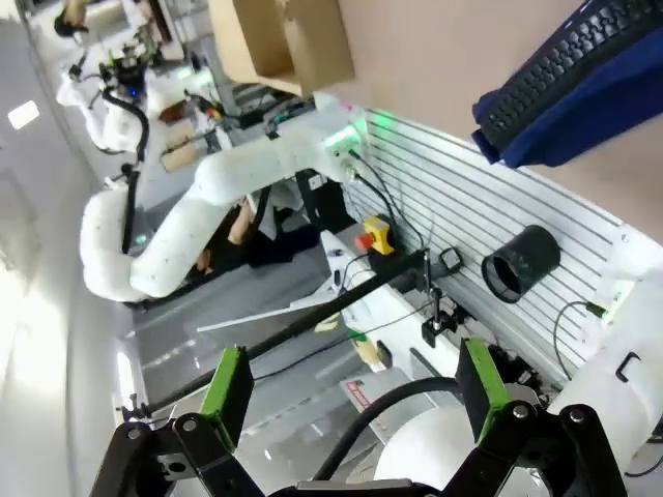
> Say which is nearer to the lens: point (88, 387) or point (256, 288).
point (88, 387)
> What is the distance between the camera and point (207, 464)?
about 0.08 m
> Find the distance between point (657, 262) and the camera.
about 0.32 m
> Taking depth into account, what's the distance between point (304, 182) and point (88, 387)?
about 2.22 m
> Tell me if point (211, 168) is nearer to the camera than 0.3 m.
no
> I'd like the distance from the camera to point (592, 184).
about 0.26 m
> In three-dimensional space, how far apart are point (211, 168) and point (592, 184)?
about 0.68 m
